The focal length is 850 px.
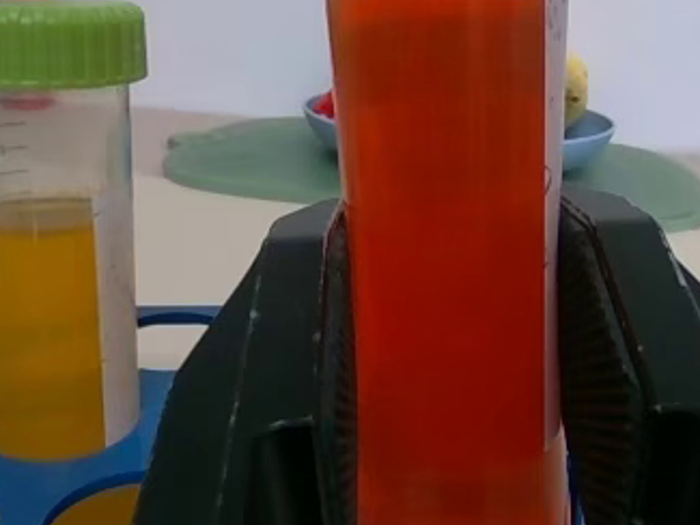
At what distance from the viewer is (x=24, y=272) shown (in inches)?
5.47

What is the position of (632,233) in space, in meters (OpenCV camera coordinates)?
(0.027, -0.003, 0.082)

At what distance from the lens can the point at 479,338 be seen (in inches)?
3.32

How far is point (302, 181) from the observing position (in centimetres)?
47.4

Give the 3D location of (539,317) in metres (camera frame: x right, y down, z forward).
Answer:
(0.019, 0.005, 0.086)

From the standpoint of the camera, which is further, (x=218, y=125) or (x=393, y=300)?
(x=218, y=125)

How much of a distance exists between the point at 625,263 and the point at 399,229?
0.021m

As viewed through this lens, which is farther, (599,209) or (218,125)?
(218,125)

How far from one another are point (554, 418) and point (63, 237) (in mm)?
86

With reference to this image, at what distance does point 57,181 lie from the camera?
137 mm

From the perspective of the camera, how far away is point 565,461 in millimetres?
97

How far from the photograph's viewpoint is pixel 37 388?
0.474ft

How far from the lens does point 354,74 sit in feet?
0.271

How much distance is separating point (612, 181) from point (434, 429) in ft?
1.452

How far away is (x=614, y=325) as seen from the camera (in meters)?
0.071

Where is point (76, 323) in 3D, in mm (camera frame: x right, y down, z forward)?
(-46, 10, 146)

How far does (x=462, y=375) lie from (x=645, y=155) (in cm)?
52.8

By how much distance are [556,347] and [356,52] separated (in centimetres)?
3.7

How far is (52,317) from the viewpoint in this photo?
0.468 feet
